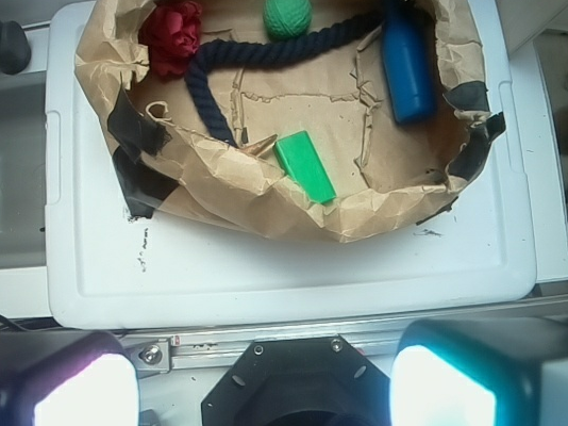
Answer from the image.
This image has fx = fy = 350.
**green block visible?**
Yes.

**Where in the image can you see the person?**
Not in view.

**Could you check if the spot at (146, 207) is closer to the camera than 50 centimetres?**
Yes.

